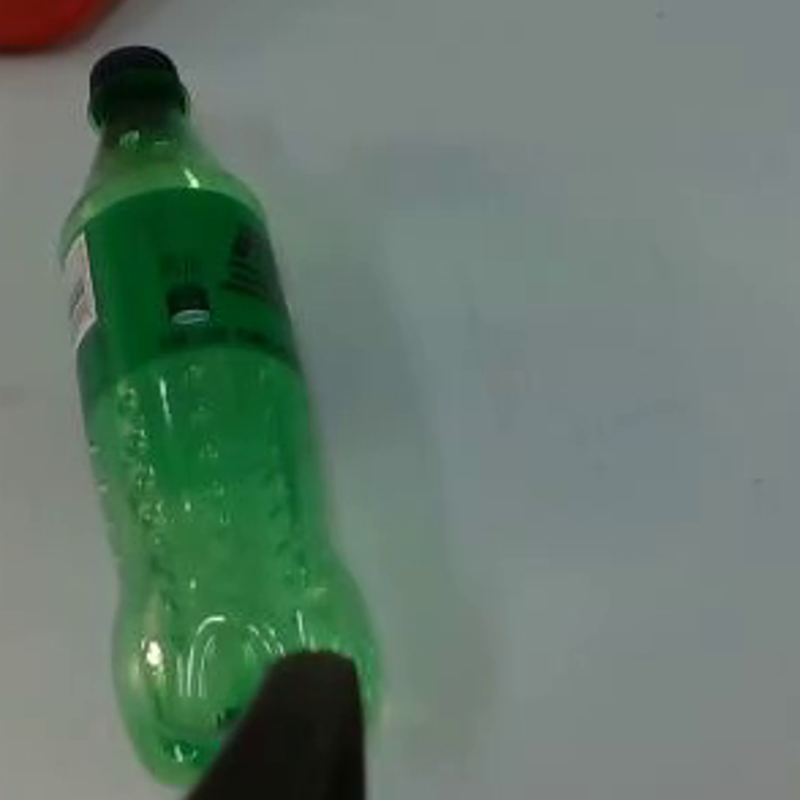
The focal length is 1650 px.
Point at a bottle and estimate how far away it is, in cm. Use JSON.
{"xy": [235, 580], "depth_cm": 37.1}
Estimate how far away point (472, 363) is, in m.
0.49
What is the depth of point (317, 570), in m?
0.39
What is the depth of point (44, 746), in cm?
42.4
